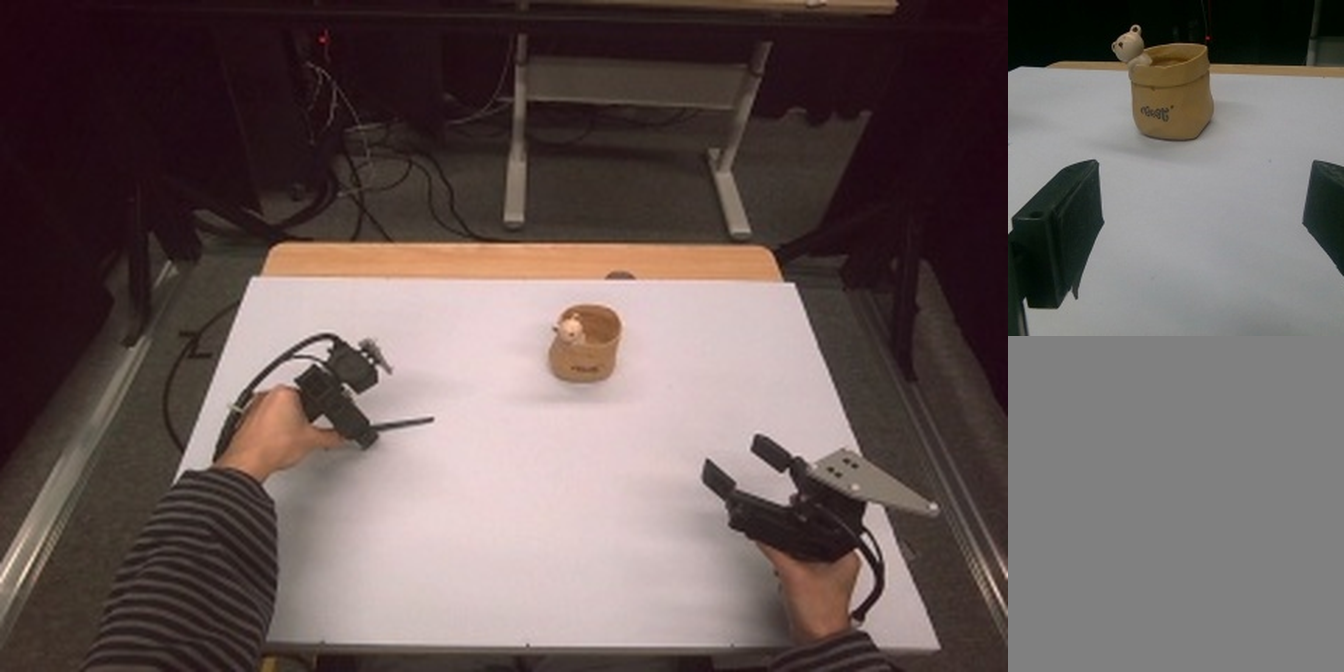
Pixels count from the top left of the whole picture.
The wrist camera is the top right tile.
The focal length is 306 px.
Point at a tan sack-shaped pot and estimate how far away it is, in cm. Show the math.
Pixel: (1171, 94)
Edge pixels: (1131, 97), (1210, 88)
Apparent span = √((1210 − 1131)² + (97 − 88)²) = 80 px
True span ≈ 7.7 cm
Depth = focal length × true span / apparent span = 306 × 7.7 / 80 = 29.5 cm
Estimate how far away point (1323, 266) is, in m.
0.17
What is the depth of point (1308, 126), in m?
0.29
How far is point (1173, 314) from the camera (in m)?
0.16
